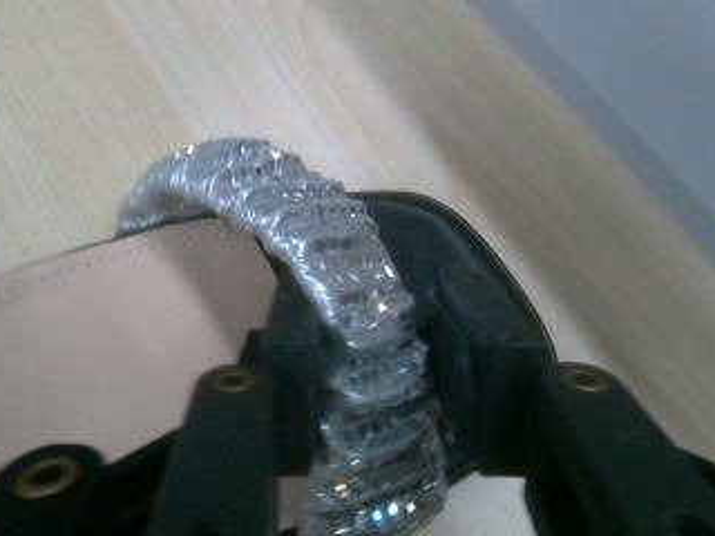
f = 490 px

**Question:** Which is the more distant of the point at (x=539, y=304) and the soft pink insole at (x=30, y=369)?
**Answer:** point at (x=539, y=304)

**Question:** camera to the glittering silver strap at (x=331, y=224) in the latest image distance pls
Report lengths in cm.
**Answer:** 9.0

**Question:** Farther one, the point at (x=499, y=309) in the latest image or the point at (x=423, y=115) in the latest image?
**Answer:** point at (x=423, y=115) in the latest image

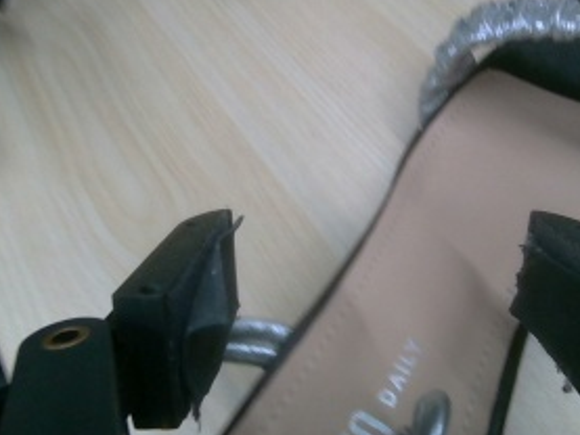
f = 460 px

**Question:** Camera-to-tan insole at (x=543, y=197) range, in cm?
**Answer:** 14.9

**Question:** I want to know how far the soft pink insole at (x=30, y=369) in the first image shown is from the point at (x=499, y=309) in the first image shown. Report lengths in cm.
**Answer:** 9.4

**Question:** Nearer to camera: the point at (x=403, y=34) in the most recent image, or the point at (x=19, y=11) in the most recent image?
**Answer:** point at (x=403, y=34) in the most recent image

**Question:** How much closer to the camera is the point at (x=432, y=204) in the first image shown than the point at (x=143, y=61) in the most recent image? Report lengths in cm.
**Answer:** 5.9

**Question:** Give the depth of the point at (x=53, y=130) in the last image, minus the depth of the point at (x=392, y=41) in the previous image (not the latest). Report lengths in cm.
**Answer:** 2.9

